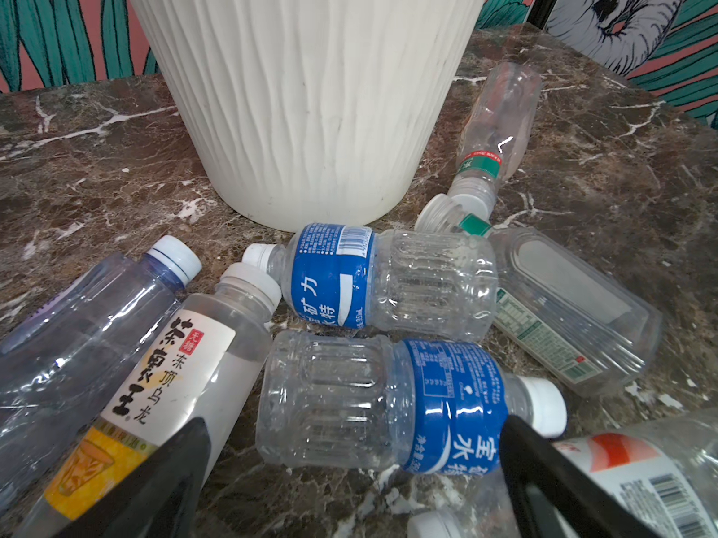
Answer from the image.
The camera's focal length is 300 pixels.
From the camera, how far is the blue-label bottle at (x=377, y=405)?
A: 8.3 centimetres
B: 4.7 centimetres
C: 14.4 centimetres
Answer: C: 14.4 centimetres
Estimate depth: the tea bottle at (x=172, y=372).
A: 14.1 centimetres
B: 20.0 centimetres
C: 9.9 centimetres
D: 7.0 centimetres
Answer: A: 14.1 centimetres
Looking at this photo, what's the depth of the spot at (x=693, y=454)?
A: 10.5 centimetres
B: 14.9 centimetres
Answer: B: 14.9 centimetres
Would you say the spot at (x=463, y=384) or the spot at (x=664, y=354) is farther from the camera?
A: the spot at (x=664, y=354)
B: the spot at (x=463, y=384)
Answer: A: the spot at (x=664, y=354)
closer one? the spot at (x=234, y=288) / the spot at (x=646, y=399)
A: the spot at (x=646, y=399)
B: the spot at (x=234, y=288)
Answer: B: the spot at (x=234, y=288)
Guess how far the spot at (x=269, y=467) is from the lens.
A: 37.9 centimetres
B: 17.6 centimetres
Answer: B: 17.6 centimetres
